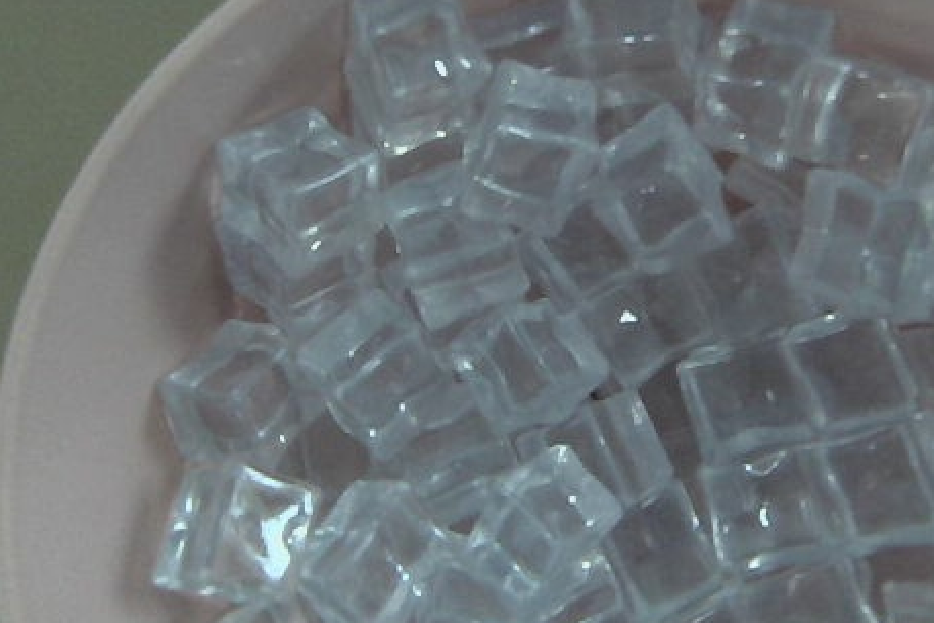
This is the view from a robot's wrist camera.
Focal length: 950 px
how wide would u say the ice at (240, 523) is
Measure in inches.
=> Looks like 1.0 inches.
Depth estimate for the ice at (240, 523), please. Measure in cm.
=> It's roughly 17.4 centimeters from the lens.
